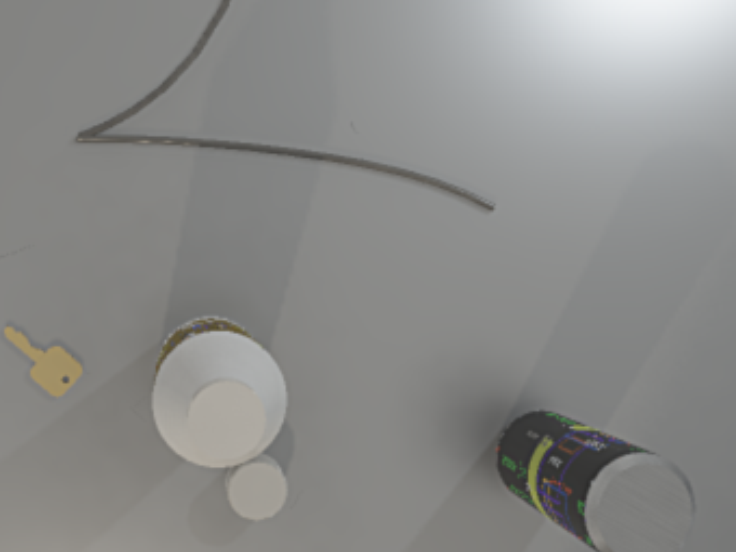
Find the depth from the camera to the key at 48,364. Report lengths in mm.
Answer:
532 millimetres
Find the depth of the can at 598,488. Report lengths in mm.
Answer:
457 millimetres
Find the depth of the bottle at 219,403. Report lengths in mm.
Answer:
382 millimetres
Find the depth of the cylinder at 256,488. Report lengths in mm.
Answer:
536 millimetres
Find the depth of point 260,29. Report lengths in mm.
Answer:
555 millimetres
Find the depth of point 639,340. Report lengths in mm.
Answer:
602 millimetres
